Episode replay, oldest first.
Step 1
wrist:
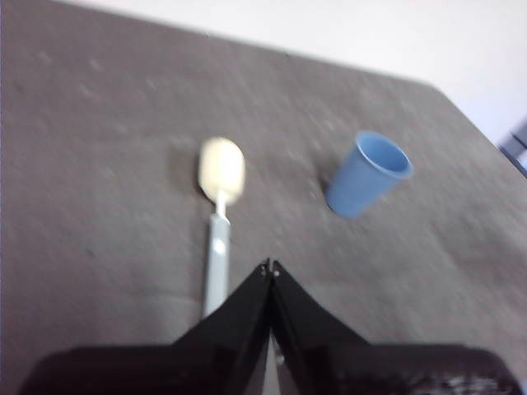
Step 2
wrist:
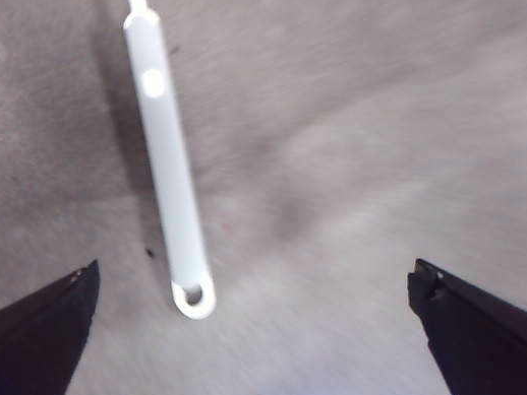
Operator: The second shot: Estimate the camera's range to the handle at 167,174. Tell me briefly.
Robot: The depth at the handle at 167,174 is 24.9 centimeters.
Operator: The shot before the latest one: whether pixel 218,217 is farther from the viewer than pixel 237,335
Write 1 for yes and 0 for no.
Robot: 1
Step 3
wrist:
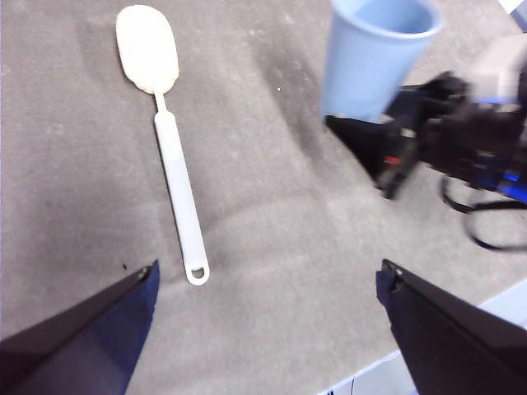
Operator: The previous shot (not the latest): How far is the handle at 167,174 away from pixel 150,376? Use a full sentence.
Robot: The distance of the handle at 167,174 from pixel 150,376 is about 15.5 centimeters.
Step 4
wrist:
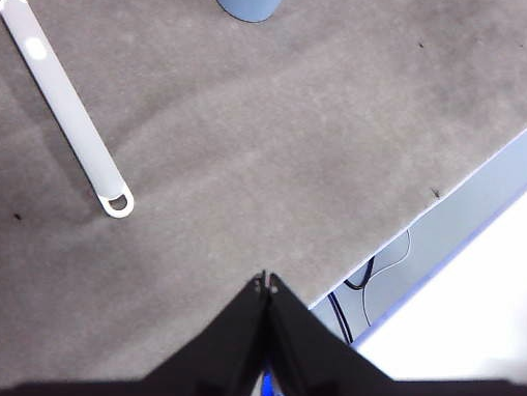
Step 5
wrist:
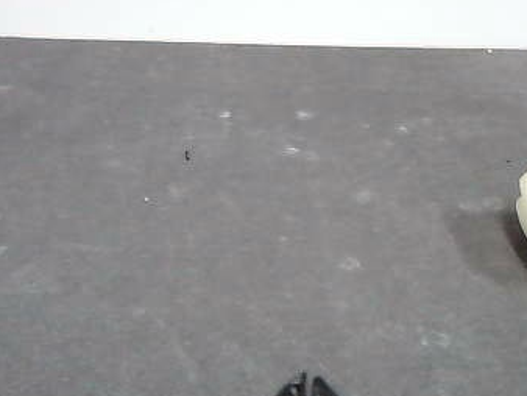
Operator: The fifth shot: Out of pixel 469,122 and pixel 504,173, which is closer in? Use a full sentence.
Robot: Between pixel 469,122 and pixel 504,173, the one more in the foreground is pixel 504,173.
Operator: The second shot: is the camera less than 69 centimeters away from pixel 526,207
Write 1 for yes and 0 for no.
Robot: 1
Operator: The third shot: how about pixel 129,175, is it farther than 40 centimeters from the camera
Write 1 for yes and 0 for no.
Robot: 0
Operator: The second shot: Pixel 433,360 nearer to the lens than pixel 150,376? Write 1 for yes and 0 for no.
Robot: 1
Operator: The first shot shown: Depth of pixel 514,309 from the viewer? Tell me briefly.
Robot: Looking through the camera, pixel 514,309 is about 56.1 centimeters away.
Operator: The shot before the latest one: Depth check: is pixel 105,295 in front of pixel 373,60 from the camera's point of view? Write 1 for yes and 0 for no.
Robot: 1
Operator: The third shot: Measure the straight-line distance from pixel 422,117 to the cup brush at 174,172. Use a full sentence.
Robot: The distance separating pixel 422,117 and the cup brush at 174,172 is roughly 22.6 centimeters.
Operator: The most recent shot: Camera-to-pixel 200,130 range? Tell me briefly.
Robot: Pixel 200,130 is at a depth of 54.8 centimeters.
